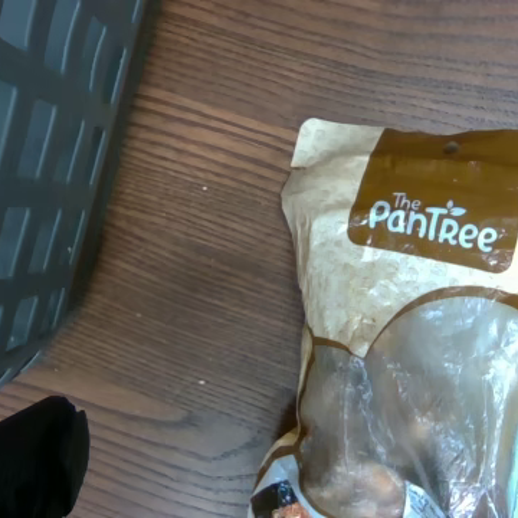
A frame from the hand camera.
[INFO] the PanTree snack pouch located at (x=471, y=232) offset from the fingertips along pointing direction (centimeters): 11
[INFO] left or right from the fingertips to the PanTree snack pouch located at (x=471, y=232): right
